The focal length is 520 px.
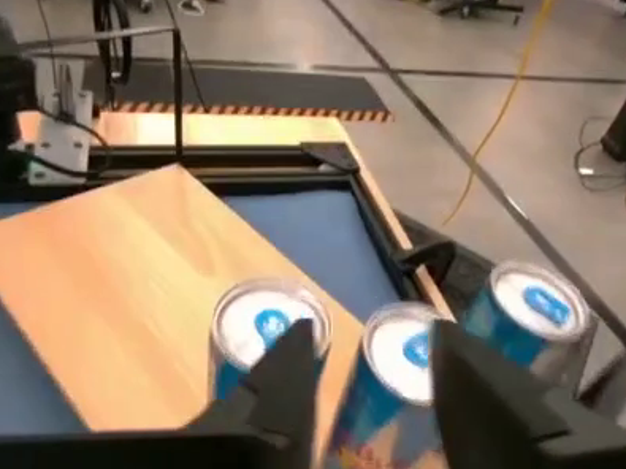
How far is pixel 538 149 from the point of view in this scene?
8.825 feet

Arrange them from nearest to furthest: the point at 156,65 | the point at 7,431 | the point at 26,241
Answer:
the point at 7,431, the point at 26,241, the point at 156,65

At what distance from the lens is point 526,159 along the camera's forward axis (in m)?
2.591

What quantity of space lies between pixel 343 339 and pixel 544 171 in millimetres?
2443

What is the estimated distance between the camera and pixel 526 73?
3498mm

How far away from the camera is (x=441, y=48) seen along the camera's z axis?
11.662ft

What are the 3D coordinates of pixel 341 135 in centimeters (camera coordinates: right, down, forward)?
(4.0, -13.4, 70.8)

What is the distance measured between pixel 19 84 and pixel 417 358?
0.422 m

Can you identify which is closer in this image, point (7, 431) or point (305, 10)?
point (7, 431)

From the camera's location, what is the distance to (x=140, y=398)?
32.5cm

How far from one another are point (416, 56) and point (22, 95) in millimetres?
3209

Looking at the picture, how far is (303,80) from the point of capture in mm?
2778

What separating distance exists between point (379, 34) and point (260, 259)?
3430mm

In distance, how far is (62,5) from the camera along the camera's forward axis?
294.9 cm

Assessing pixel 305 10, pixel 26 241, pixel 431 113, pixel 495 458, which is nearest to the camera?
pixel 495 458

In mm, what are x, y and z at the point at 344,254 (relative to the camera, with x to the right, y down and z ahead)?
(33, 20, 524)

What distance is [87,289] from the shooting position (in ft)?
1.260

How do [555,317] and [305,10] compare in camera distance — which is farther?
[305,10]

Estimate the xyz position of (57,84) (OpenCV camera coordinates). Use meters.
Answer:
(-0.295, -0.173, 0.614)

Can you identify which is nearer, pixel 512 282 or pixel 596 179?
pixel 512 282

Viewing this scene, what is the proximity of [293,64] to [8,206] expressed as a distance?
2.606m

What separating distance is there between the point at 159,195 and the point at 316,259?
15.9 cm

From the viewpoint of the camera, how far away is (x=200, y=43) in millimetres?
2903
